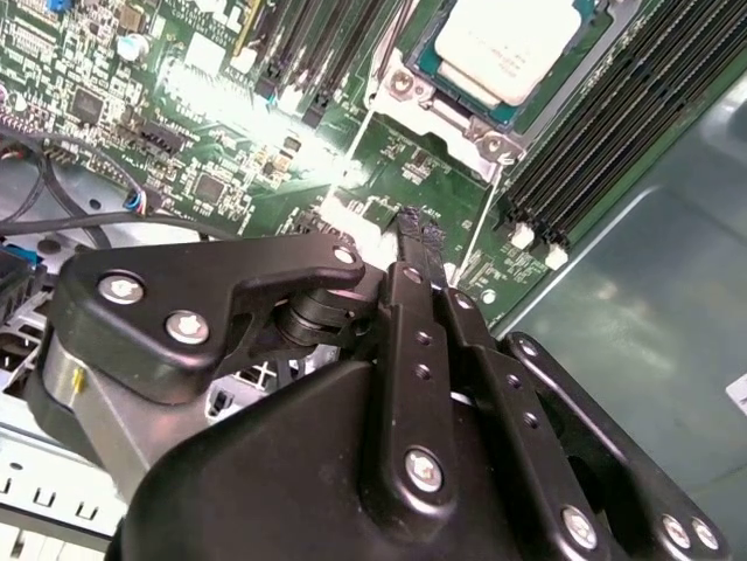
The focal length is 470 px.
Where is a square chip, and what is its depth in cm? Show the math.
Location: (86, 105)
Edges: (72, 101), (100, 115)
Size in pixels = √((100 − 72)² + (115 − 101)²) = 31 px
Real size ≈ 1.2 cm
Depth = focal length × real size ÷ size in pixels = 470 × 1.2 ÷ 31 = 18.2 cm
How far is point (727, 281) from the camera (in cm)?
15.1
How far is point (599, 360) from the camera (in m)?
0.183
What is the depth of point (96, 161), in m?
0.207
